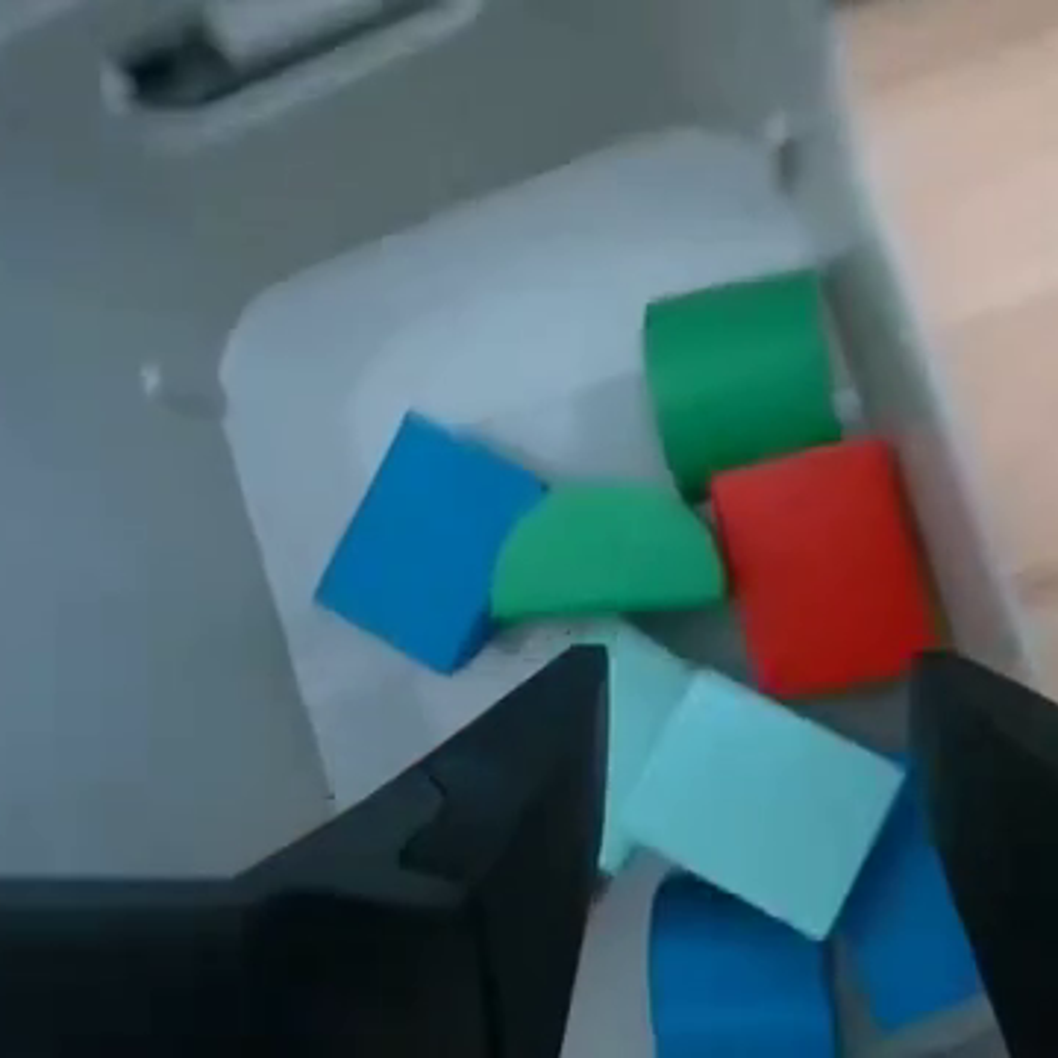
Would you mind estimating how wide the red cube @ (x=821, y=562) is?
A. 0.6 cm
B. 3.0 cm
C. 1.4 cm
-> B
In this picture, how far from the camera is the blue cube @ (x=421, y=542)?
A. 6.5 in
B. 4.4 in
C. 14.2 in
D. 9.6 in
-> A
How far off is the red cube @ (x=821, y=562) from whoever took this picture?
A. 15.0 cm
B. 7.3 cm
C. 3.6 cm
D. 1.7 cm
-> A
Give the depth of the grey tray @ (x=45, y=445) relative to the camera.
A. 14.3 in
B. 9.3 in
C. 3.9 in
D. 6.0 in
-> D
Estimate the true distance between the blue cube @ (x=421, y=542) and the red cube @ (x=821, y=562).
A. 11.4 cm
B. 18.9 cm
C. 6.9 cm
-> C
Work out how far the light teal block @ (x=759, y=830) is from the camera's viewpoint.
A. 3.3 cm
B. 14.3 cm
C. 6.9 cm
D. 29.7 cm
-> B
